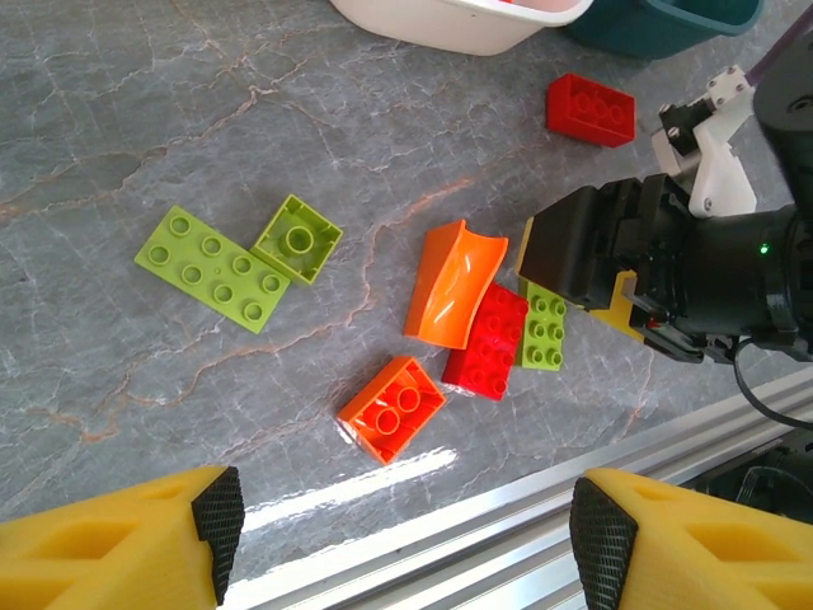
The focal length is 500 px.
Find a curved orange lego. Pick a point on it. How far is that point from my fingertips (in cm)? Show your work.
Where the fingertips would meet: at (406, 491), depth ≈ 9.4 cm
Curved orange lego: at (461, 259), depth ≈ 27.2 cm
Ahead = object depth - fingertip depth = 27.2 - 9.4 = 17.8 cm
Right of the fingertips ≈ 3.2 cm
Down from the fingertips ≈ -6.0 cm
Total distance = √(ahead² + right² + down²) = √(17.8² + 3.2² + (-6.0)²) = 19.1 cm
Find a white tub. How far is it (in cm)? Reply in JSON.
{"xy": [464, 26], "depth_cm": 27.0}
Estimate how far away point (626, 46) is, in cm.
35.5
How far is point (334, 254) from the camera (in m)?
0.27
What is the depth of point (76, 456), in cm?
21.1
